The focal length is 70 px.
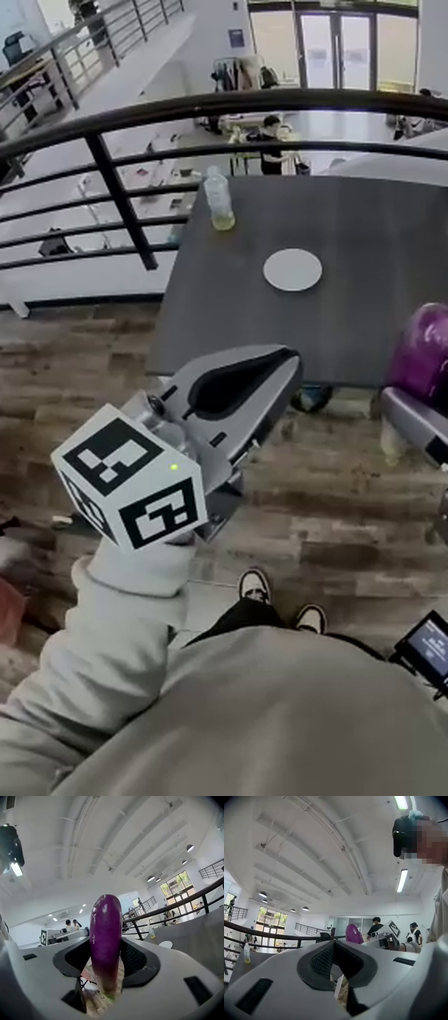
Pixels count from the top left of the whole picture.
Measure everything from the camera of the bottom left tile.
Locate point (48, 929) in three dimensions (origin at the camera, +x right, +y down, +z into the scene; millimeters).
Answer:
(-202, 72, 153)

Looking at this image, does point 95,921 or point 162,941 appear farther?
point 162,941

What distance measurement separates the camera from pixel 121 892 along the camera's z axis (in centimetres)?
414.9

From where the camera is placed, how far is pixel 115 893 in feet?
11.935

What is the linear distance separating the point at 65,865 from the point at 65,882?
71.5cm

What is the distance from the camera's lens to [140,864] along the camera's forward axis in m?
4.020

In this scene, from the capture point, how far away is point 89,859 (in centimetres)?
217.5

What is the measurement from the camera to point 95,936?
0.240ft

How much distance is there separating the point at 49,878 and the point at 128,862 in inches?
167.19

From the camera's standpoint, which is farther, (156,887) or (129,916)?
(156,887)

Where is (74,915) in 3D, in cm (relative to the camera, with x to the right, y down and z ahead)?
(-381.8, 80.2, 604.3)

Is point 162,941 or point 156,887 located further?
point 156,887

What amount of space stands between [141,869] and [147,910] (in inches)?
136.58

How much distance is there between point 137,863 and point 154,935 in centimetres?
467.6

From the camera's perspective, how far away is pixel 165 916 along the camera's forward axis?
612.2cm

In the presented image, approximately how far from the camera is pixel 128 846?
2465 mm

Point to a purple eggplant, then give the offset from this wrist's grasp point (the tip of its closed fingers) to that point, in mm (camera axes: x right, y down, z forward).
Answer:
(106, 941), offset (10, -11, -35)

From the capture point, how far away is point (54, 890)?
1.867 m
